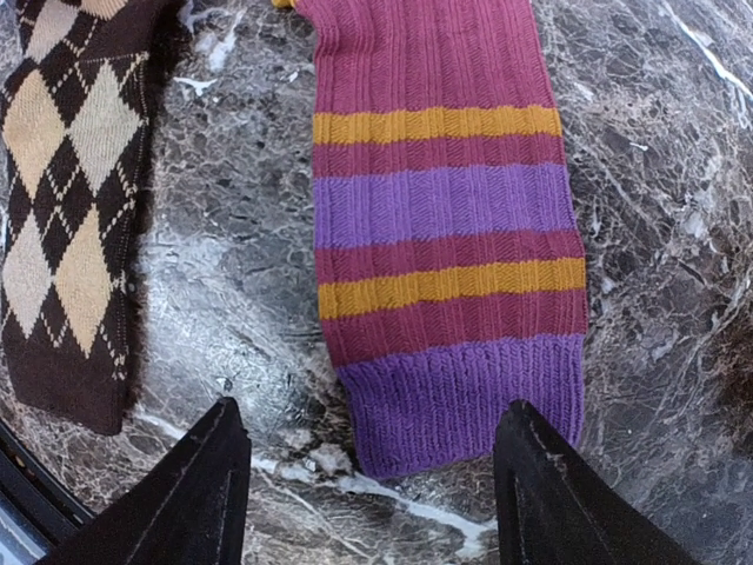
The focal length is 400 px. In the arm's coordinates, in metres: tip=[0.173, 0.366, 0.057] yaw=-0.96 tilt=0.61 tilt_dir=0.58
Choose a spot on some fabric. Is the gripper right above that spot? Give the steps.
Fabric: pixel (451, 264)
Where the gripper would land: (368, 383)
Error right in the image ≈ 0.025 m
Error up in the image ≈ 0.035 m
Image right, in the arm's axes = (cos(yaw), sin(yaw)) = (cos(-0.96), sin(-0.96)) = (0.574, -0.819)
Image up, in the arm's axes = (-sin(yaw), cos(yaw)) = (0.819, 0.574)
Move = error right × image right + error up × image up = 0.025 × (0.574, -0.819) + 0.035 × (0.819, 0.574) = (0.043, 0.000) m
New position = tip + move = (0.173, 0.366) + (0.043, 0.000) = (0.216, 0.366) m
Distance to move = √(0.043² + 0.000²) = 0.043 m
Lined up (within 0.02 m)? 0.043 ≥ 0.02, so no
